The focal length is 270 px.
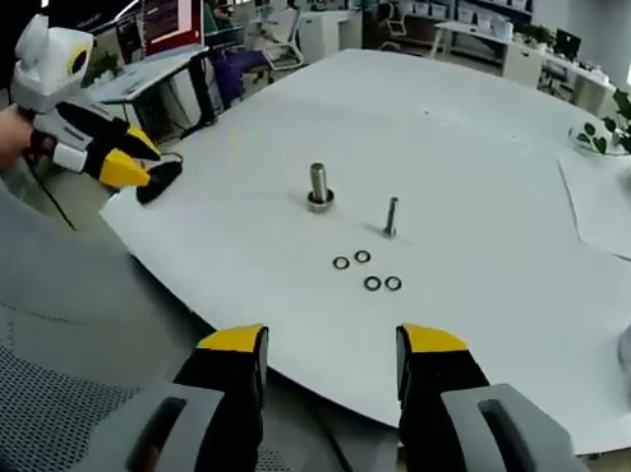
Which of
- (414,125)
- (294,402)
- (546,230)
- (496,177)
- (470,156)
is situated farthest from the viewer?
(414,125)

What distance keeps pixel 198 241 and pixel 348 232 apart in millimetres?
209

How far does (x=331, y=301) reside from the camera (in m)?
0.287

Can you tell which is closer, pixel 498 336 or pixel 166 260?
pixel 498 336

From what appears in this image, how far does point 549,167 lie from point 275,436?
2.104 ft

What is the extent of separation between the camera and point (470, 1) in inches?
109.46

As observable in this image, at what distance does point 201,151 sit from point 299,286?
15.64 inches

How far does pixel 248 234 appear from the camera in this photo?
0.361 metres

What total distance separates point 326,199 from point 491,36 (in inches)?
122.21

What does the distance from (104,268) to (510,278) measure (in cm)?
60.1

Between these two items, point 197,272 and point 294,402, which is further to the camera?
point 197,272

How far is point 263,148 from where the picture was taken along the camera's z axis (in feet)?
1.635

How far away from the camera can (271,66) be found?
6.610 feet

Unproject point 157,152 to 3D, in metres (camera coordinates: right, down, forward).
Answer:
(-0.168, -0.085, 0.242)

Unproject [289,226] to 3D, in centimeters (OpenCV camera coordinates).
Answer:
(-3.5, -1.3, 36.2)

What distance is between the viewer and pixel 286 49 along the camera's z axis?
198.9cm

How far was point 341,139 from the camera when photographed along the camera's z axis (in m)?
0.489

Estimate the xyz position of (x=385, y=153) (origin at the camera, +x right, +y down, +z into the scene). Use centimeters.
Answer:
(12.2, -14.3, 44.8)

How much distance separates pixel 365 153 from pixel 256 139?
0.231m

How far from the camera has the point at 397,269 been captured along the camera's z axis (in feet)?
0.993

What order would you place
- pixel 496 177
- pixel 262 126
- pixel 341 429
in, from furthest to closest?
pixel 262 126
pixel 496 177
pixel 341 429

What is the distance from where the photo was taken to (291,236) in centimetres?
35.0

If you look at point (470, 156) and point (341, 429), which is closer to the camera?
point (341, 429)
